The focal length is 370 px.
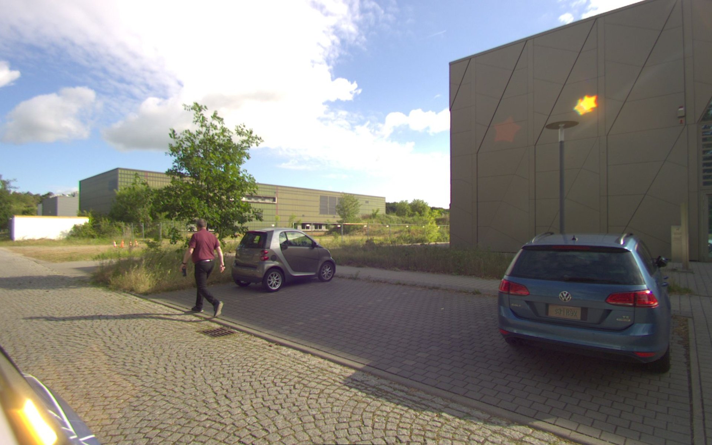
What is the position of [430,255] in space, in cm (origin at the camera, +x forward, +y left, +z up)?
(1273, -276, -115)

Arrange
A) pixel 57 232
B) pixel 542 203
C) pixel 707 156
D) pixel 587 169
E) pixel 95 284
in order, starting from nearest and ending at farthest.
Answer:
pixel 95 284
pixel 707 156
pixel 587 169
pixel 542 203
pixel 57 232

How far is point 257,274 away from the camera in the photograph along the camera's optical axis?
8.95 m

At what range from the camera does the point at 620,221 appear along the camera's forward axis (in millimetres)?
14785

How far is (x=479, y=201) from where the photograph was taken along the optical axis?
18.7 meters

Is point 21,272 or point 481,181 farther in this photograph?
point 481,181

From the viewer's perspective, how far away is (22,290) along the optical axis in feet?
31.2

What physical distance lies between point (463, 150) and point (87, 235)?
40.8 metres

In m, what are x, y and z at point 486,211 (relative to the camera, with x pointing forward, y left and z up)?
(18.38, -6.77, 0.49)

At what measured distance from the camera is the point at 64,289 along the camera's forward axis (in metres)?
9.90

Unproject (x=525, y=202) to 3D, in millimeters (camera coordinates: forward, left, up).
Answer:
(17145, -8122, 830)

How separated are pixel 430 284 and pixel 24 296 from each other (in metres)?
9.80

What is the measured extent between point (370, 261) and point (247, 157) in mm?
5629

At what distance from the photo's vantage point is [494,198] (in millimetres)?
18162

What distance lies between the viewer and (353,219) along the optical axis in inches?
2652

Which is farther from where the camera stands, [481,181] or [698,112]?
[481,181]

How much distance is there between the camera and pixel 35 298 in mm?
8380

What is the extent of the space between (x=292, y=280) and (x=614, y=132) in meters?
14.2

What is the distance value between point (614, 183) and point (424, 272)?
30.5 ft

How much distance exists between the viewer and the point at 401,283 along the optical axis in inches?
385

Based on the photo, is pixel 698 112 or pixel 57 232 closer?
pixel 698 112

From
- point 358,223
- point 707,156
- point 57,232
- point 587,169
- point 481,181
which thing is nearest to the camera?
point 707,156

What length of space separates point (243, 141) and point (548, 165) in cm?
1313
